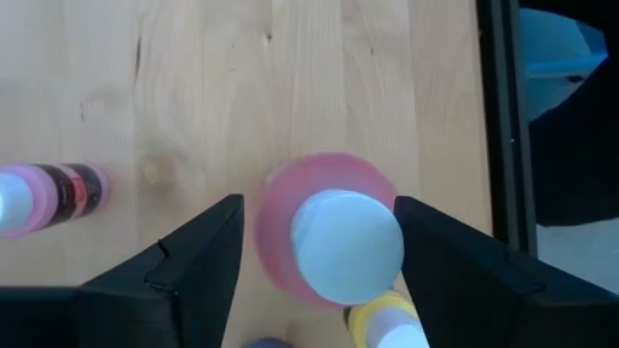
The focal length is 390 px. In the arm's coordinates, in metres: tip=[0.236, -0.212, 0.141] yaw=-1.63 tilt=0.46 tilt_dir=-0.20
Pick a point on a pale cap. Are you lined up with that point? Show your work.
Pale cap: pixel (333, 230)
Where the gripper would land: (317, 212)
Error right in the picture ≈ 0.001 m
Error up in the picture ≈ -0.003 m
Picture right, in the arm's axes = (cos(yaw), sin(yaw)) = (cos(-1.63), sin(-1.63)) = (-0.059, -0.998)
Picture up, in the arm's axes = (-sin(yaw), cos(yaw)) = (0.998, -0.059)
Move = error right × picture right + error up × picture up = 0.001 × (-0.059, -0.998) + (-0.003) × (0.998, -0.059) = (-0.003, -0.001) m
New position = tip + move = (0.236, -0.212) + (-0.003, -0.001) = (0.233, -0.213) m
Length of the move = √((-0.003)² + (-0.001)²) = 0.003 m
Lined up (within 0.02 m)? 0.003 < 0.02, so yes
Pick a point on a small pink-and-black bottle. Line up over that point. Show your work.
Small pink-and-black bottle: pixel (18, 195)
Where the gripper would land: (317, 212)
Error right in the picture ≈ -0.120 m
Error up in the picture ≈ 0.005 m
Picture right, in the arm's axes = (cos(yaw), sin(yaw)) = (cos(-1.63), sin(-1.63)) = (-0.059, -0.998)
Picture up, in the arm's axes = (-sin(yaw), cos(yaw)) = (0.998, -0.059)
Move = error right × picture right + error up × picture up = -0.120 × (-0.059, -0.998) + 0.005 × (0.998, -0.059) = (0.012, 0.119) m
New position = tip + move = (0.236, -0.212) + (0.012, 0.119) = (0.248, -0.093) m
Length of the move = √(0.012² + 0.119²) = 0.120 m
Lined up already (within 0.02 m)? 0.120 ≥ 0.02, so no
